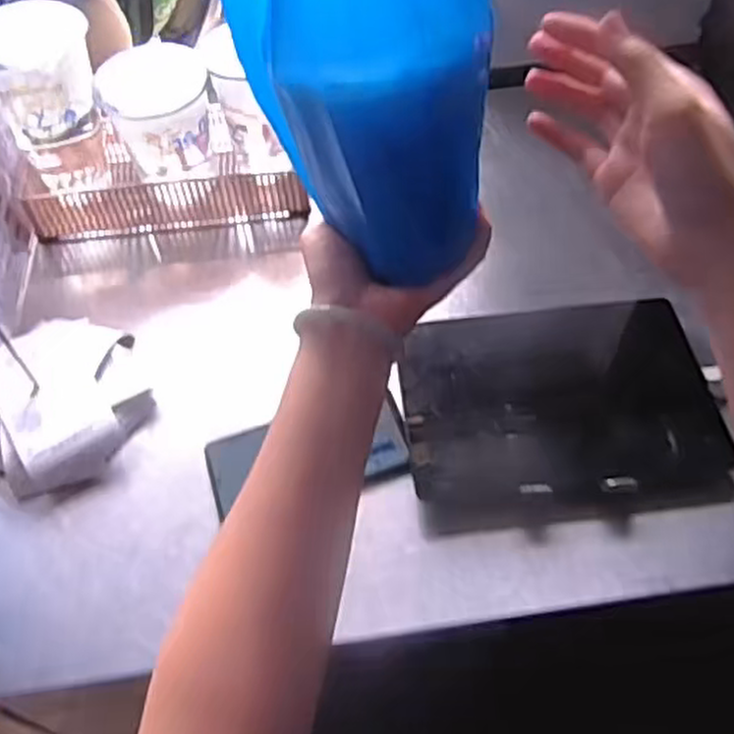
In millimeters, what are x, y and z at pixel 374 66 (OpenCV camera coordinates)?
(3, -135, 324)

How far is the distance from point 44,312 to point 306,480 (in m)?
0.53

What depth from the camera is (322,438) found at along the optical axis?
1.270 feet

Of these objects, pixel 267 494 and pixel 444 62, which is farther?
pixel 267 494

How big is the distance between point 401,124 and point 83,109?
1.578 ft

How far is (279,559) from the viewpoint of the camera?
364mm

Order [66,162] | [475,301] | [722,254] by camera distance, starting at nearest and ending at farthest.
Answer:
[722,254], [475,301], [66,162]

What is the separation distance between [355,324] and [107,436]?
314 millimetres

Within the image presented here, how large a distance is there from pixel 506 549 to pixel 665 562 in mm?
117

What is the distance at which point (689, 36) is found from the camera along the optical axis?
0.94 m

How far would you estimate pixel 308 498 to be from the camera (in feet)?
1.24

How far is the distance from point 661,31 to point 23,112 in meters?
0.76

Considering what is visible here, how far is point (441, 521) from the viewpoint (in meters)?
0.62

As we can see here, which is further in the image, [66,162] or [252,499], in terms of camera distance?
[66,162]

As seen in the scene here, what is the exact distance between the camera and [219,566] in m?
0.36

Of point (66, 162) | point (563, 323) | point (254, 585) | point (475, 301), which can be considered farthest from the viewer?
point (66, 162)

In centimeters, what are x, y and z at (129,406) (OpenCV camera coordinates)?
(-20.6, 3.0, 65.7)

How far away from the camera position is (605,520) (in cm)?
61.7

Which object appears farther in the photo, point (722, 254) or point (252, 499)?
point (252, 499)

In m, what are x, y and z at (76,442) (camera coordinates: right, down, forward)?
(-0.237, 0.057, 0.622)

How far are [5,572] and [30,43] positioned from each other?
46.6 cm

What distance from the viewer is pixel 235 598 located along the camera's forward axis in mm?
352

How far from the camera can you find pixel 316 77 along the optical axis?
0.33 m
